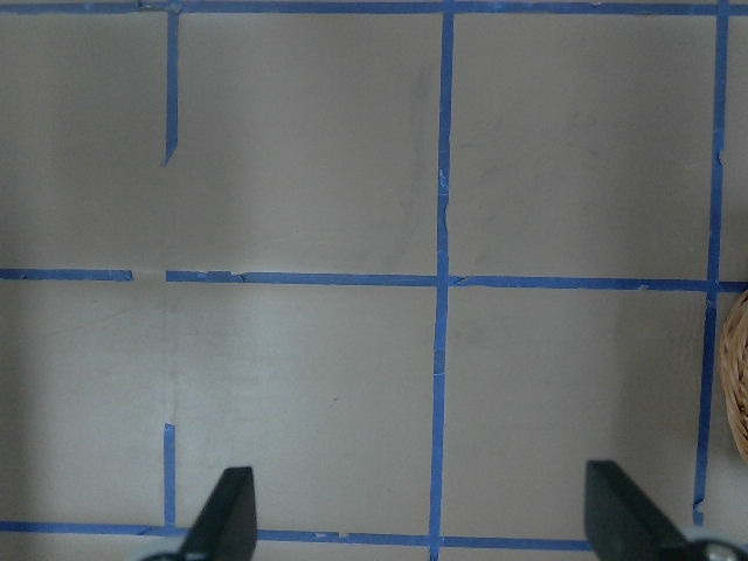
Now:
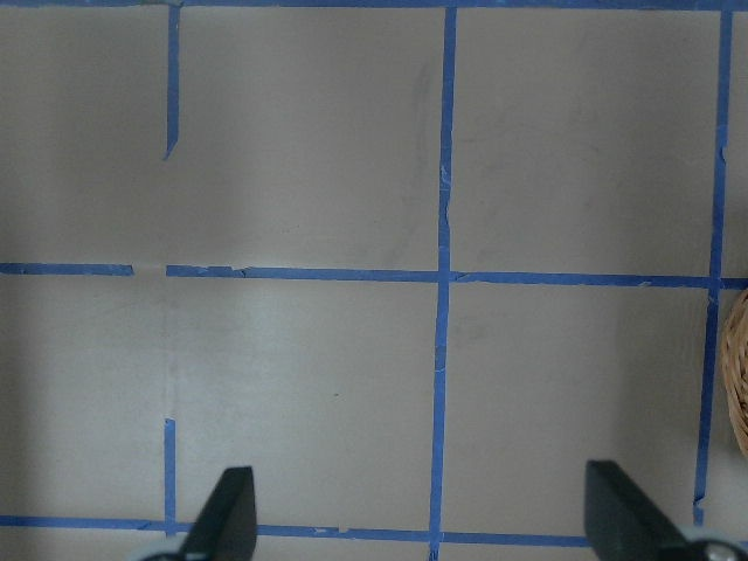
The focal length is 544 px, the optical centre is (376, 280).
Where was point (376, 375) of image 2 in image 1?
[376, 379]
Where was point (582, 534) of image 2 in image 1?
[583, 537]
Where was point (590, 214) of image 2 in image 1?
[588, 218]
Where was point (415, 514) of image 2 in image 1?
[415, 518]
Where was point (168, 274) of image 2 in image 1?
[168, 279]
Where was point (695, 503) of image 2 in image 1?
[695, 506]
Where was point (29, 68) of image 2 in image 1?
[29, 75]
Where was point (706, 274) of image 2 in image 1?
[704, 277]
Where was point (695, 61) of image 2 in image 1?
[692, 65]
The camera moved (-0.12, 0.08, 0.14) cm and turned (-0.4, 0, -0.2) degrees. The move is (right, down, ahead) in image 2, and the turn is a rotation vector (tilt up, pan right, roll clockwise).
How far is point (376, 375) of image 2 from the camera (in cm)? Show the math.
In image 1: (376, 379)
Lens distortion: small
With the camera's turn undone = (376, 379) rotated by (0.4, 0, 0.2) degrees = (376, 375)
Shift in x = 376 - 376 = 0 px, too small to triangulate
Estimated depth: about 48.9 cm
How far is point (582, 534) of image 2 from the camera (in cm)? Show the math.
In image 1: (583, 537)
Lens distortion: small
With the camera's turn undone = (583, 537) rotated by (0.4, 0, 0.2) degrees = (581, 533)
Shift in x = 581 - 582 = -1 px, too small to triangulate
Estimated depth: about 49.2 cm
